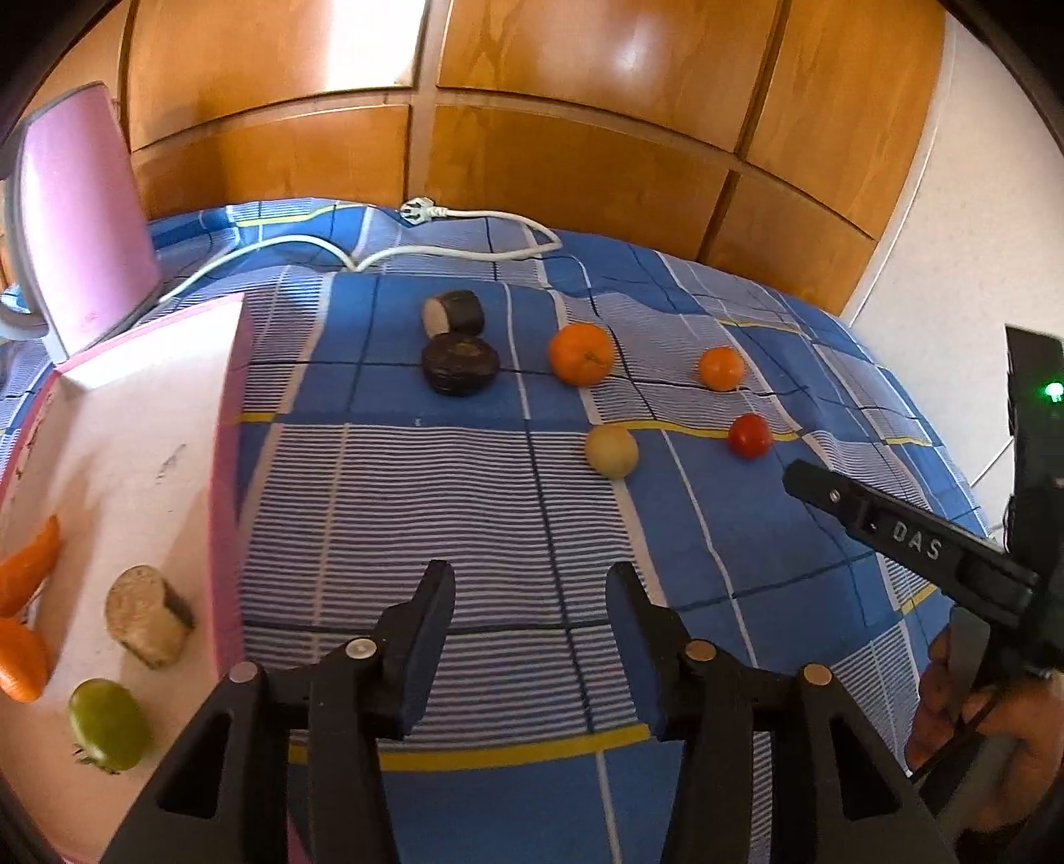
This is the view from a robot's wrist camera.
### Hey, how wide's the orange near column 582, row 352? (Unit: millimetres) Number only.
39

### the depth at the orange near column 582, row 352? (Unit: millimetres) Number only.
226

